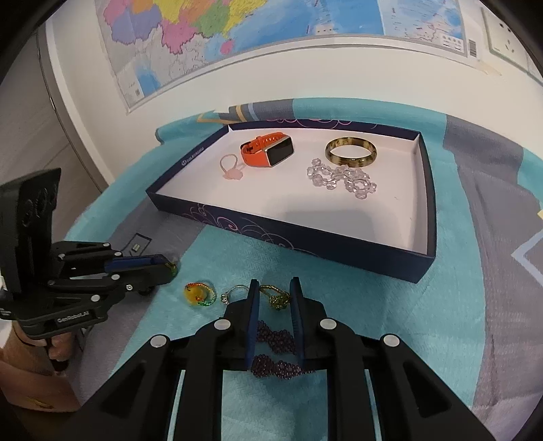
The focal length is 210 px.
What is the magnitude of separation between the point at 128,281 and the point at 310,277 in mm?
135

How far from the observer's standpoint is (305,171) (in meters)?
0.216

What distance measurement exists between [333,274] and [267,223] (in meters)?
0.057

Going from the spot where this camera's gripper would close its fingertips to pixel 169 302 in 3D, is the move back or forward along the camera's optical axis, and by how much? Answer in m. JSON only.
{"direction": "forward", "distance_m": 0.019}

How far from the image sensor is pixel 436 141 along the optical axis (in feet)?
0.713

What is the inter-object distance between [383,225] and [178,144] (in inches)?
18.69

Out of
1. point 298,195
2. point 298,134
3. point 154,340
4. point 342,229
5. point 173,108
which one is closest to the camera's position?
point 154,340

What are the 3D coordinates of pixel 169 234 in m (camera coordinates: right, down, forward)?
(-0.112, 0.000, 0.206)

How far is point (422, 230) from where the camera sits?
4.97 inches

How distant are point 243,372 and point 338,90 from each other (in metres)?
0.374

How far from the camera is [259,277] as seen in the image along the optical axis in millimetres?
147

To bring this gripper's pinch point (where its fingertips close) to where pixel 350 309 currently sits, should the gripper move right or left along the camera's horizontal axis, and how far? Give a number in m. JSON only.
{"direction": "right", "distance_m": 0.047}

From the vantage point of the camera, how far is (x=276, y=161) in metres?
0.235

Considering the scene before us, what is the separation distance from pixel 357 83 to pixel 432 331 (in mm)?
332

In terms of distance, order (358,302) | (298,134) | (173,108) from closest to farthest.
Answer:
(358,302) < (298,134) < (173,108)

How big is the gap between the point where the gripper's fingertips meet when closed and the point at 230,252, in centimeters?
5.9

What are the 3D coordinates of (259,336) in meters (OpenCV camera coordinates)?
(-0.009, 0.064, 0.118)

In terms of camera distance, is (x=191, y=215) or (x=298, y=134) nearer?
(x=191, y=215)

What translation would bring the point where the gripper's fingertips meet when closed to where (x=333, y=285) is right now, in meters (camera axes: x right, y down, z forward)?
(0.038, -0.003, 0.001)

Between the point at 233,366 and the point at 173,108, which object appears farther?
the point at 173,108

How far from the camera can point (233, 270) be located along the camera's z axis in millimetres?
156

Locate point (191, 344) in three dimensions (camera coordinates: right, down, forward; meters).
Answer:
(-0.030, 0.041, 0.065)

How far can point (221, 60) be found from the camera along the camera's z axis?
293mm

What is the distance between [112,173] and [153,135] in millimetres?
806

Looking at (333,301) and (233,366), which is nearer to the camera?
(233,366)

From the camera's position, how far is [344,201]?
175mm

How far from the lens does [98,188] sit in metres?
0.998
